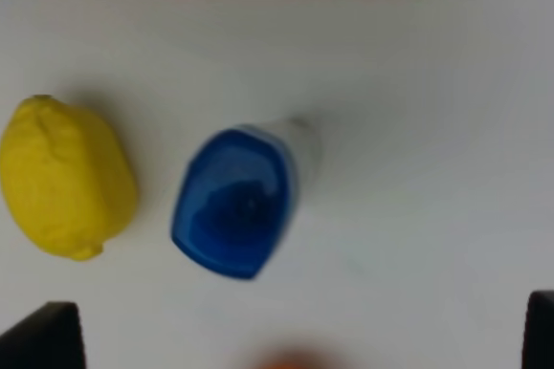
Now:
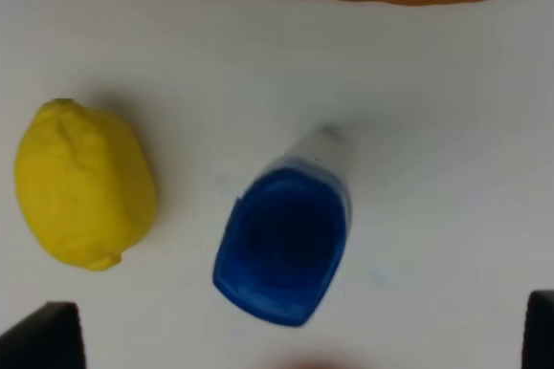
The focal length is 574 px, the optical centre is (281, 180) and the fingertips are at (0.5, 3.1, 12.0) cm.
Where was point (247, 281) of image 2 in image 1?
[202, 236]
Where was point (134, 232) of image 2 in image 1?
[113, 222]
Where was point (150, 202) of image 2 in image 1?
[129, 194]
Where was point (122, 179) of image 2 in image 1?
[100, 170]
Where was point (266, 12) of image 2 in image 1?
[230, 6]
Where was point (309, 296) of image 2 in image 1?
[259, 249]
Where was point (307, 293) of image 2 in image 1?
[257, 246]
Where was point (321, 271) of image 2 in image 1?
[269, 227]
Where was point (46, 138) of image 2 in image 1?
[25, 131]
